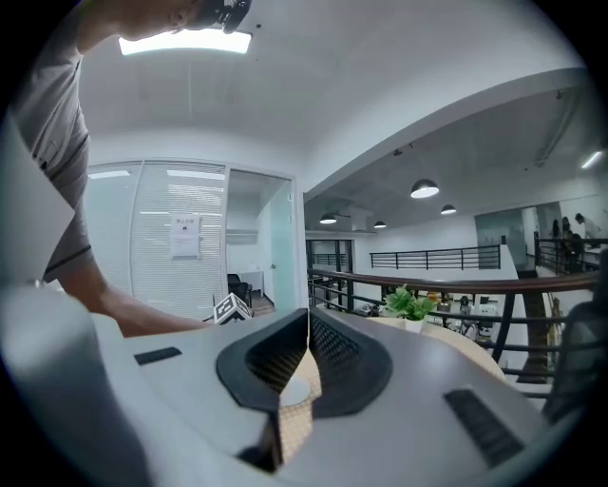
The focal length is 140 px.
Quick one: how much further out is the spot at pixel (280,244) than the spot at pixel (337,163)? Round it. Write numbers in words.
=> Eighty-three centimetres.
Need to know the nearer one: the spot at pixel (350,201) or the spot at pixel (354,278).
=> The spot at pixel (354,278).
Is the spot at pixel (268,300) out past 180 centimetres from the camera? (yes/no)
=> Yes.
depth of the spot at pixel (399,177)
Round it. Write numbers in words.
=> Three hundred eighty-nine centimetres.
Tell me the distance from the viewpoint to the spot at pixel (231,137). Round it. Write numbers in words.
=> One hundred sixty centimetres.
How far from the spot at pixel (354,278) is the spot at pixel (399,177)? Round it. Write numbers in words.
=> Four hundred eighteen centimetres.
